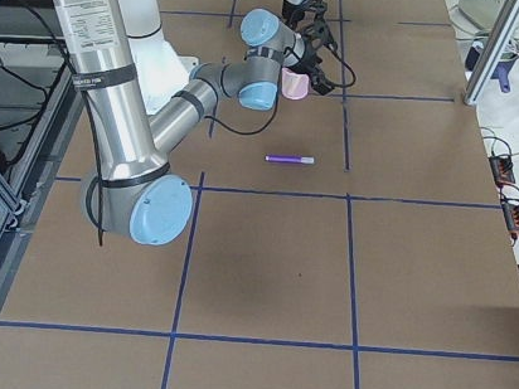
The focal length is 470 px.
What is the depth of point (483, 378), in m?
0.97
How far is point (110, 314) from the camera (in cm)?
105.6
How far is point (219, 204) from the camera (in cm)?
122.9
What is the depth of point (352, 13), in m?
1.73
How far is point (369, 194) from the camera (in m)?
1.25
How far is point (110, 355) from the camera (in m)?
1.00
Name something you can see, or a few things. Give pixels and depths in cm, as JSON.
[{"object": "purple highlighter pen", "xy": [284, 159], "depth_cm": 130.7}, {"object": "blue saucepan with lid", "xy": [507, 62], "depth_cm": 164.0}]
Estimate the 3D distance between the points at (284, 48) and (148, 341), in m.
0.70
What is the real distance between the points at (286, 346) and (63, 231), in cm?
63.2
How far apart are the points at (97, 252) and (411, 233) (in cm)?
78.6
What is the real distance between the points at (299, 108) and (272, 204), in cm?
37.4
